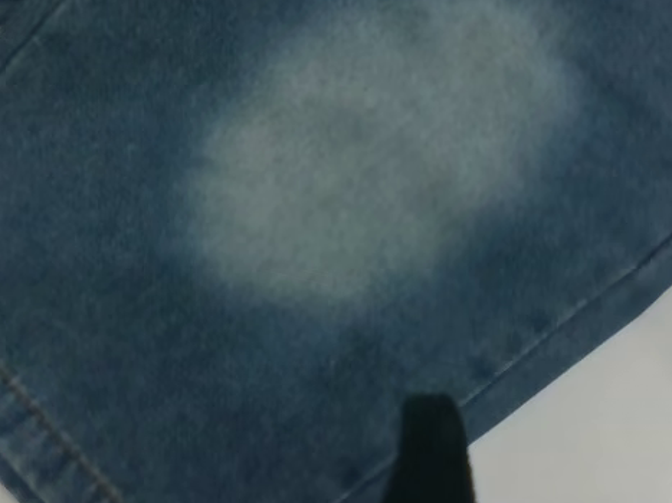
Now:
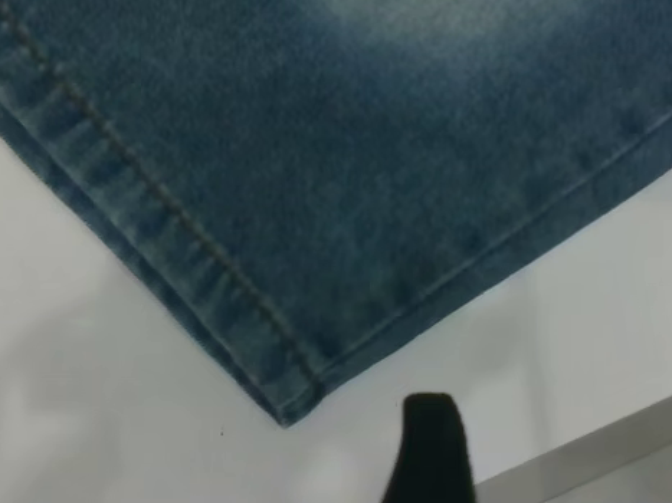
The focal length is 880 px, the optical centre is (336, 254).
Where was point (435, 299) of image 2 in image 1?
out of view
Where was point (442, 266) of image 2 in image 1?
[322, 499]
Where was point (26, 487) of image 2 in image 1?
out of view
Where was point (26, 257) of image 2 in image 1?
out of view
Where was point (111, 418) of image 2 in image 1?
out of view
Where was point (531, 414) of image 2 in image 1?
out of view
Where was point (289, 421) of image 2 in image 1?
out of view
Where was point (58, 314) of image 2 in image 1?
out of view
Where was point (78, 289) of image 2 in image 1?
out of view
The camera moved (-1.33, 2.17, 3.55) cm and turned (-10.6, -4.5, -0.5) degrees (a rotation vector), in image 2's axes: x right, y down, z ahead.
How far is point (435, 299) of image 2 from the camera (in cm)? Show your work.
In image 1: out of view, so can't triangulate
Depth ~ 25.9 cm
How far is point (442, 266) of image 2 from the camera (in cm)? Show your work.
In image 1: (322, 499)
Lens distortion: small
Corrected for the turn = (322, 499) rotated by (10.6, 4.5, 0.5) degrees = (389, 331)
Disparity in y = 331 - 266 = 65 px
Pixels from centre = 331 - 254 = 77 px
Depth = (focal length * move down - pixels from centre * move ahead) / disparity = (880 * 2.17 - 77 * 3.55) / 65 = (1909.6 - 273.35) / 65 = 1636.25 / 65 = 25.2 cm
